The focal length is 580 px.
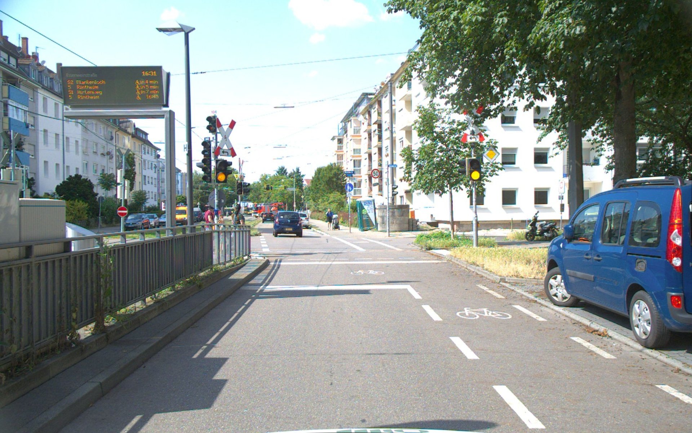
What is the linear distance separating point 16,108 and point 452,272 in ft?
173

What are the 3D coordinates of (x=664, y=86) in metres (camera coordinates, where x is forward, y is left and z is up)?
(17.51, -9.40, 3.64)

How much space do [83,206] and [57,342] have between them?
2143 inches

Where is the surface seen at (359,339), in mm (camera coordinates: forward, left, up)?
(6998, -92, -1448)

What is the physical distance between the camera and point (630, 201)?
6921 millimetres

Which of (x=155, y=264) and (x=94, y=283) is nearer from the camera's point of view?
(x=94, y=283)

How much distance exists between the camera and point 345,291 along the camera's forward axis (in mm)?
10795

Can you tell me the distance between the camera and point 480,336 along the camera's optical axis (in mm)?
7022

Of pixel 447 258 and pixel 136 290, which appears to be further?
pixel 447 258

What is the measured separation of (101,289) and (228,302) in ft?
12.3

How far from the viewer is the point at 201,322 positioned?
7.87 m

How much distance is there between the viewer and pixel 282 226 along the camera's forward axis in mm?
34197

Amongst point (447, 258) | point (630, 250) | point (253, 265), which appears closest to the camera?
point (630, 250)

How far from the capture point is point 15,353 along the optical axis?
4394mm

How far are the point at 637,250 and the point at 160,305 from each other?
599 centimetres

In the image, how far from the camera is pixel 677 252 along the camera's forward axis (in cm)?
610

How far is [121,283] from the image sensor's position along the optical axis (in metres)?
6.73

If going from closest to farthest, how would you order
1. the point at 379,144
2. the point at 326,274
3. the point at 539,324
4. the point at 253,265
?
the point at 539,324, the point at 326,274, the point at 253,265, the point at 379,144

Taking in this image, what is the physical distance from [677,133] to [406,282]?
13.6 metres

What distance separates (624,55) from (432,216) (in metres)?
39.4

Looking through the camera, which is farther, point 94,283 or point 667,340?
point 667,340

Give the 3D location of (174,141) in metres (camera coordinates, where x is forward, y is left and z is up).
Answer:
(9.75, 2.97, 1.14)

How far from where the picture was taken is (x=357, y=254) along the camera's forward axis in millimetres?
19530
